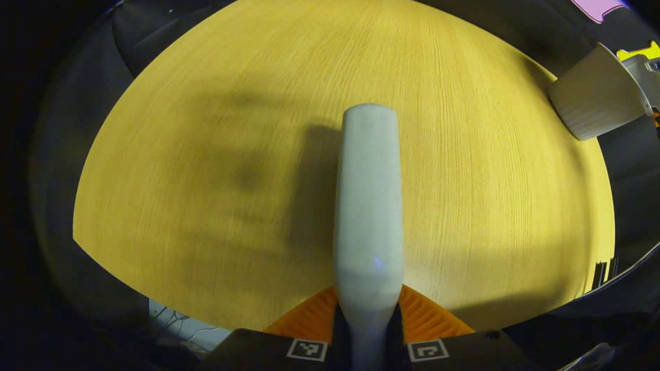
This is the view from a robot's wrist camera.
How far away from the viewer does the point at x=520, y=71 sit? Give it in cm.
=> approximately 32.2 centimetres
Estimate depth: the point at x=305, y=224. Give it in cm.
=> approximately 18.5 centimetres
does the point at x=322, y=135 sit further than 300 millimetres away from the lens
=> nope
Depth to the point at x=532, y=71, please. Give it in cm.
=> approximately 34.0 centimetres
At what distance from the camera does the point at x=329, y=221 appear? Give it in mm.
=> approximately 187 millimetres
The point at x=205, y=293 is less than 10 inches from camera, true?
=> yep
